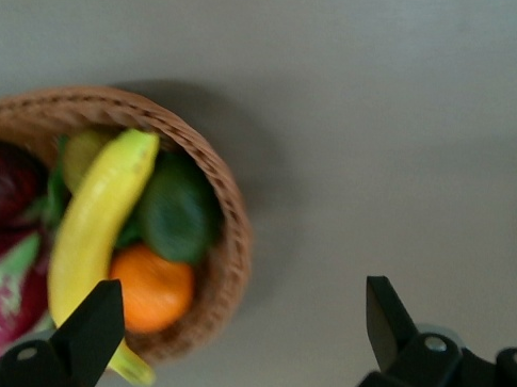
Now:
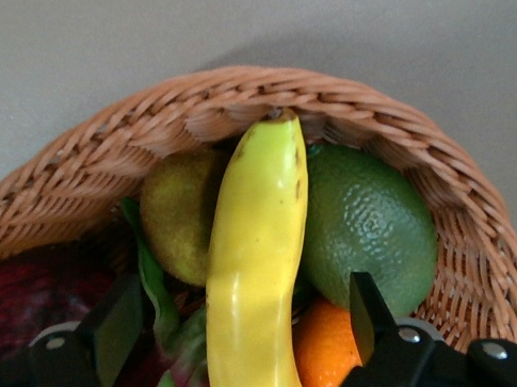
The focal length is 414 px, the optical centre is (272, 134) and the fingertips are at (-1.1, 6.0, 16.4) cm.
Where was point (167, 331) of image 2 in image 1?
[52, 218]
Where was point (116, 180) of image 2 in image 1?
[62, 124]
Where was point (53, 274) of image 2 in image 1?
[3, 159]
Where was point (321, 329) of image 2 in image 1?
[133, 254]
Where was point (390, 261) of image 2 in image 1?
[177, 230]
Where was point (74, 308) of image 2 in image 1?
[6, 182]
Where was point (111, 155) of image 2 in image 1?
[62, 111]
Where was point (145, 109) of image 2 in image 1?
[85, 96]
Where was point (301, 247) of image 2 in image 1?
[133, 201]
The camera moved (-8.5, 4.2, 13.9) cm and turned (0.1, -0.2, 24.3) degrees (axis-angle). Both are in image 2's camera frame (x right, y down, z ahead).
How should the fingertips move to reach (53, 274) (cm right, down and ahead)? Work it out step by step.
Same point in image 1: (3, 159)
Lens distortion: small, but the point shifts too little to triangulate reliably
Estimated depth ≈ 16.7 cm
Right of the camera = (x - centre x) * depth / focal length = (53 - 272) * 16.7 / 414 = -8.8 cm
Down from the camera = (y - centre y) * depth / focal length = (274 - 134) * 16.7 / 414 = 5.6 cm
Offset = (right, down, depth) - fingertips = (-8.8, 5.6, 16.7) - (-1.1, 6.0, 16.4) = (-7.7, -0.4, 0.3) cm
Between the fingers? no
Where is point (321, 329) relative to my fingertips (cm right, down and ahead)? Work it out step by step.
Same point in image 1: (133, 254)
Lens distortion: small
With the camera's turn undone = (133, 254) rotated by (-0.1, 0.2, -24.3) degrees = (196, 301)
Disparity in x = 196 - 321 = -125 px
Pixels from centre = 196 - 272 = -76 px
Depth = (focal length * move right - pixels from centre * move ahead) / disparity = (414 * (-8.5) - (-76) * 13.9) / (-125) = (-3519 - (-1056.4)) / (-125) = -2462.6 / (-125) = 19.7 cm
Right of the camera = (x - centre x) * depth / focal length = (321 - 272) * 19.7 / 414 = 2.3 cm
Down from the camera = (y - centre y) * depth / focal length = (329 - 134) * 19.7 / 414 = 9.3 cm
Offset = (right, down, depth) - fingertips = (2.3, 9.3, 19.7) - (-1.1, 6.0, 16.4) = (3.4, 3.3, 3.3) cm
Between the fingers? no
